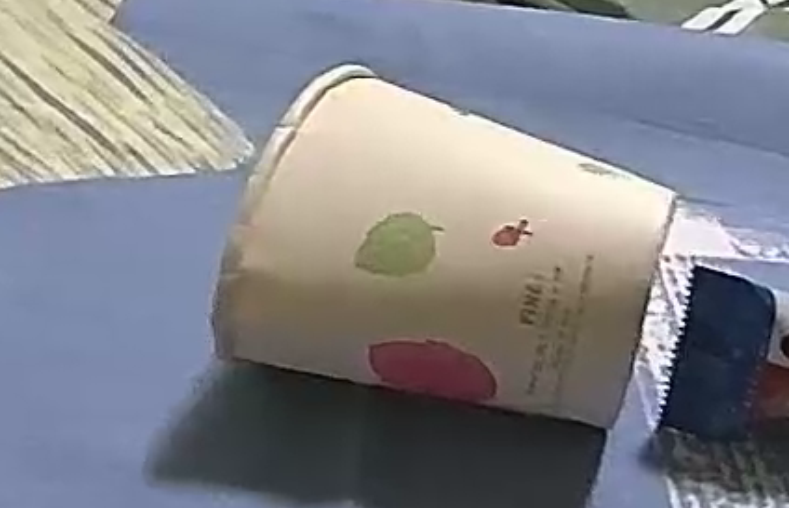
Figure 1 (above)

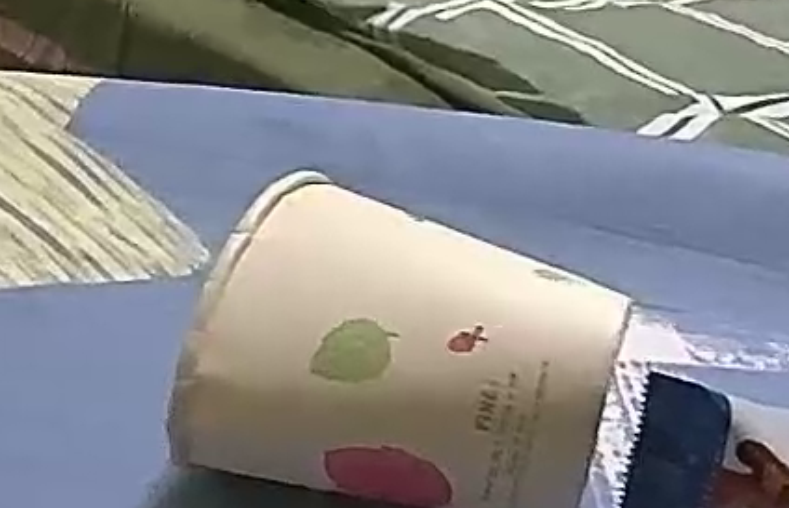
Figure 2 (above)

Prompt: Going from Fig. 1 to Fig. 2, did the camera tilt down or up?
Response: Up

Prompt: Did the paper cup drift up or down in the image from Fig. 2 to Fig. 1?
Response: Up

